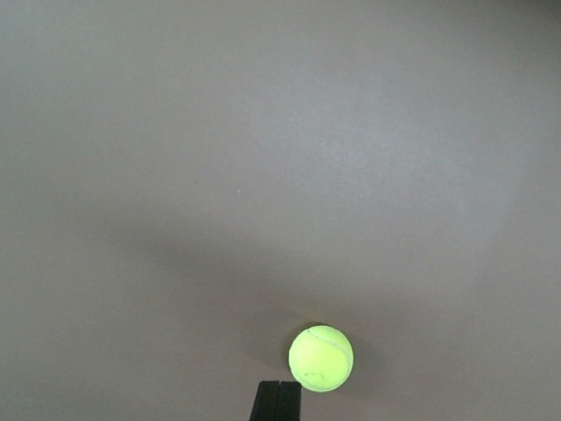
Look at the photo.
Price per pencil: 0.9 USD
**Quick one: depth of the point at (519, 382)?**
17.2in

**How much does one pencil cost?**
0.9 USD

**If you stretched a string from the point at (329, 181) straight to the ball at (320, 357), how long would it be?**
6.8in

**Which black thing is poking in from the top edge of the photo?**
None; it pokes in from the bottom edge.

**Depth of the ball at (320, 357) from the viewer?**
16.9in

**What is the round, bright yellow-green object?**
It is a tennis ball.

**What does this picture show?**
A yellow-green tennis ball rests on a plain grey surface, with a black gripper tip poking in at the bottom edge.

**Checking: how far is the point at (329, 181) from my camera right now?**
17.2in

